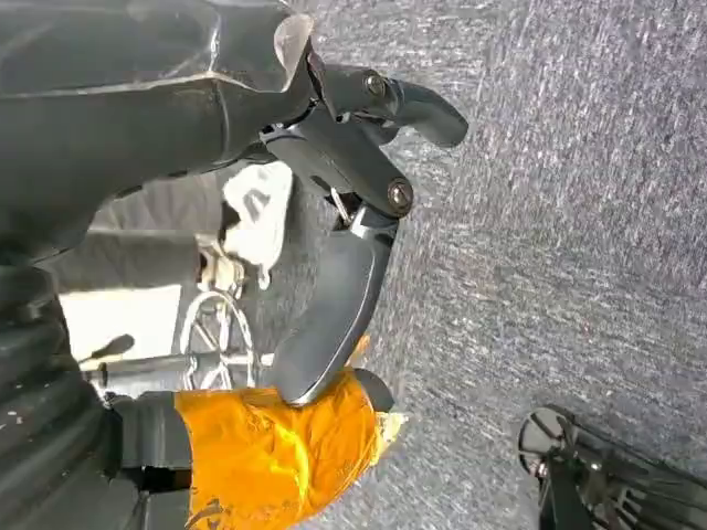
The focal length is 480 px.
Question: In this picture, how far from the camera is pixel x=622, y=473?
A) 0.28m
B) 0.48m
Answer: B

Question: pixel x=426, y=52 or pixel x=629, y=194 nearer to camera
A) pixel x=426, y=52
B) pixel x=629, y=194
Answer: B

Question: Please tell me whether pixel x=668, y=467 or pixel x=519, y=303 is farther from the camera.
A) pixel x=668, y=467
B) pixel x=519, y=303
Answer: B

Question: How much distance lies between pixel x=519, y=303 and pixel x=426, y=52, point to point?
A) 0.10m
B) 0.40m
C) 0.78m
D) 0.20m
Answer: B

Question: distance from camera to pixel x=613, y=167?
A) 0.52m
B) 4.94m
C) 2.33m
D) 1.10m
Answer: A

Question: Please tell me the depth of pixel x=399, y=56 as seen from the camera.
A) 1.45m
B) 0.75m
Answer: B

